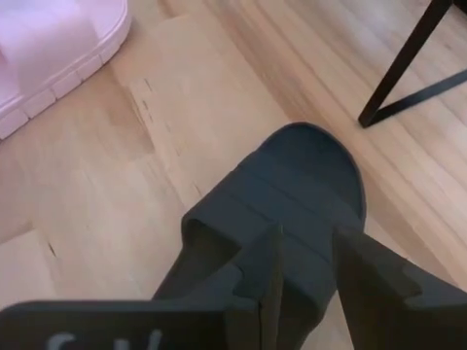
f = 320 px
### By the rule that equal-sized things look smaller with distance, which of two equal-sized objects at these positions would seem largest, the black frame bar at (374, 115) or the black slide at (291, 188)?
the black slide

### If the only one of the black slide at (291, 188) and the black frame bar at (374, 115) left unmoved is the one nearest the lens, is the black slide at (291, 188) left unmoved?
yes

### If tape were laid horizontally from the left edge of the picture, which would it reach using less tape, the black frame bar at (374, 115) or the black slide at (291, 188)?
the black slide

### To reach the black frame bar at (374, 115) from the image centre, should the gripper move away from or towards the image's left edge?
away from

